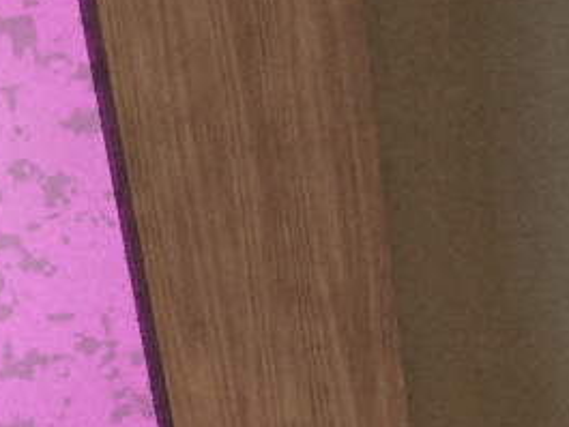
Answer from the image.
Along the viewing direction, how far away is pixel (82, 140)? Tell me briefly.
Approximately 36.9 cm.
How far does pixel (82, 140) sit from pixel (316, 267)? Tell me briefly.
Best guess: 99.9 cm.
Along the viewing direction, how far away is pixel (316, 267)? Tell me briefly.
Roughly 135.9 cm from the viewpoint.
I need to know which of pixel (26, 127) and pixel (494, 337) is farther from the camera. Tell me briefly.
Pixel (494, 337) is the more distant one.
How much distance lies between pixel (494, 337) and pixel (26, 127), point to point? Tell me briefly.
Approximately 42.1 cm.
